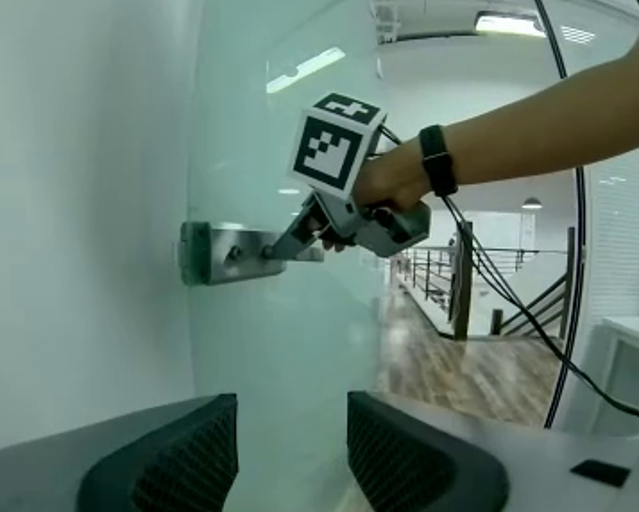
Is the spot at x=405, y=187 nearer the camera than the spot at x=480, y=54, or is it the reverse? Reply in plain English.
It looks like the spot at x=405, y=187 is nearer.
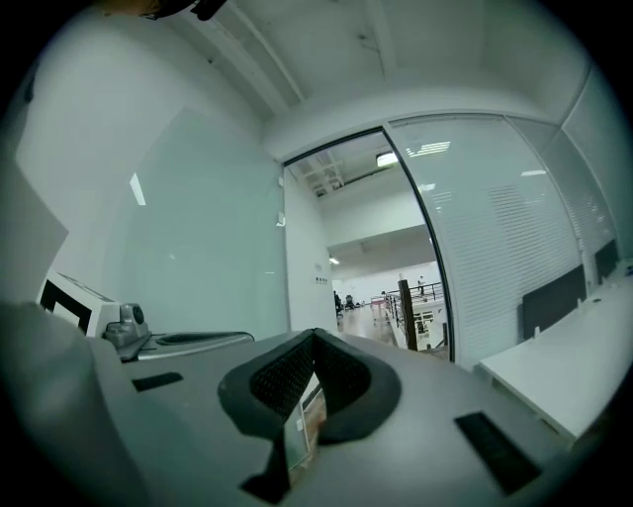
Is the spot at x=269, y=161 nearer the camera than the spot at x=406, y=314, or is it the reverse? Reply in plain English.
It looks like the spot at x=269, y=161 is nearer.
